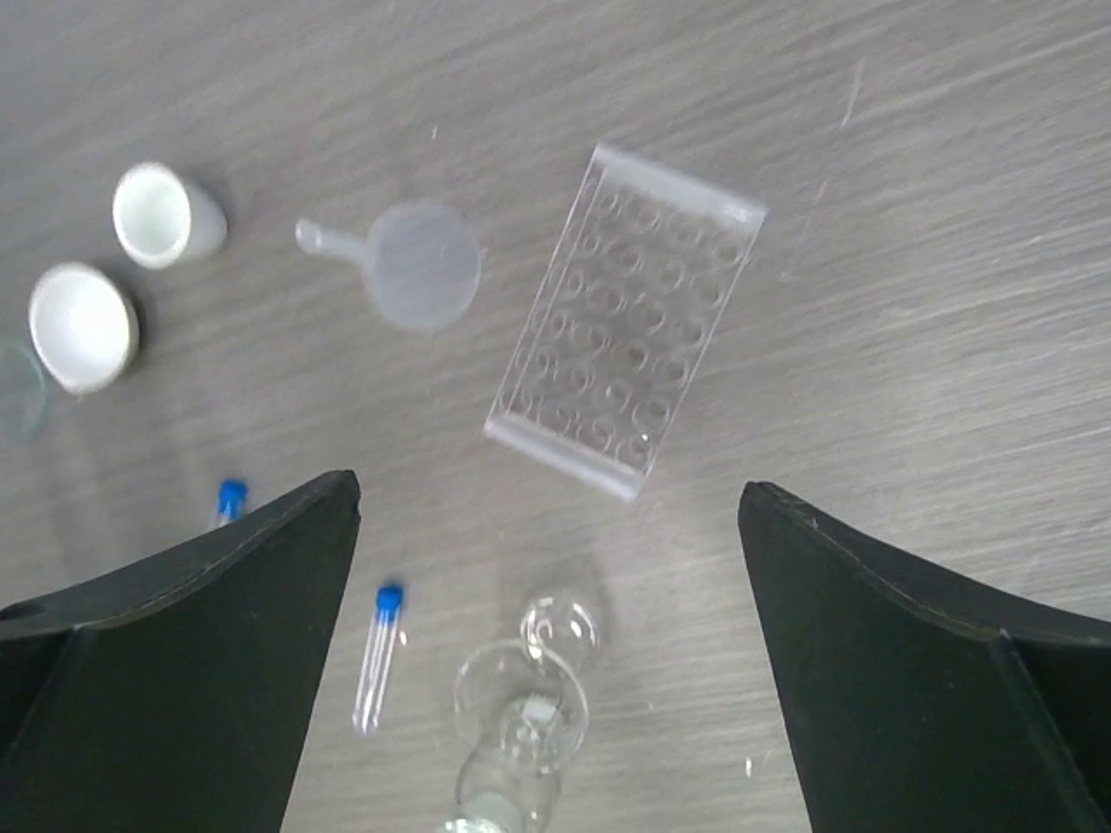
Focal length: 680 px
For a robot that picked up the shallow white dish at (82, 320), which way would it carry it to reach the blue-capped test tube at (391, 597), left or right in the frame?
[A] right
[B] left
[A]

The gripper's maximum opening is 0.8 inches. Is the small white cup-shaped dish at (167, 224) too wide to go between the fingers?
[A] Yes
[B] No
[A]

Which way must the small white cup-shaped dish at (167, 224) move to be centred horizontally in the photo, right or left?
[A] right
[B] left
[A]

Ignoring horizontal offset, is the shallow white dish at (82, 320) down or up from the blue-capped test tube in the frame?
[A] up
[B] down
[A]

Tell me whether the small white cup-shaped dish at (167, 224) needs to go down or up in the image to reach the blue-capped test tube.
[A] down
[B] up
[A]

